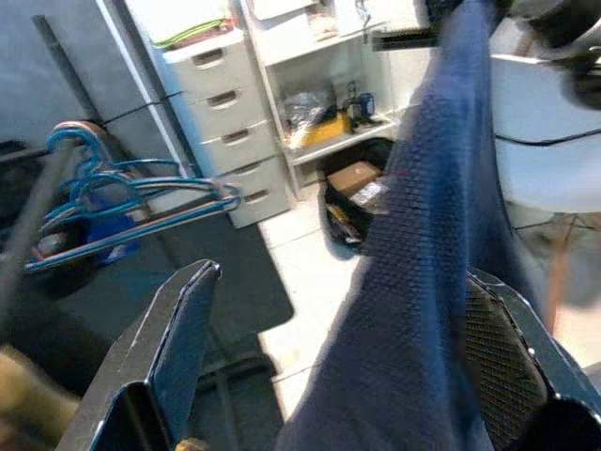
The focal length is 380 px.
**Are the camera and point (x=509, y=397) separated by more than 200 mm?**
No

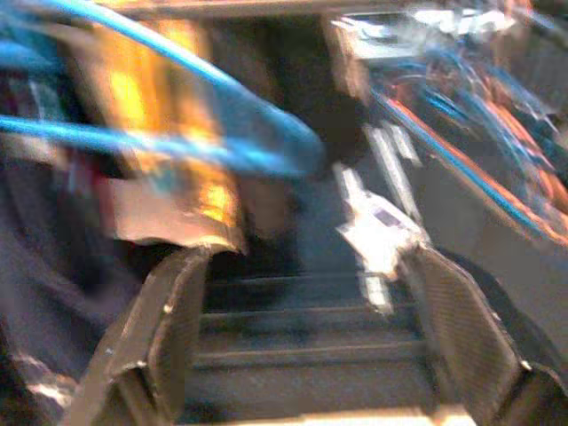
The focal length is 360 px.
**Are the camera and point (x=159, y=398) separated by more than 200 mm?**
No

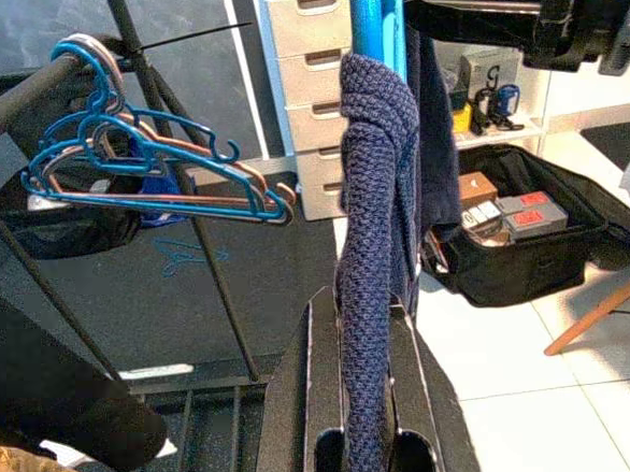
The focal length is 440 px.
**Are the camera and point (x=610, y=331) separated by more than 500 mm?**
Yes

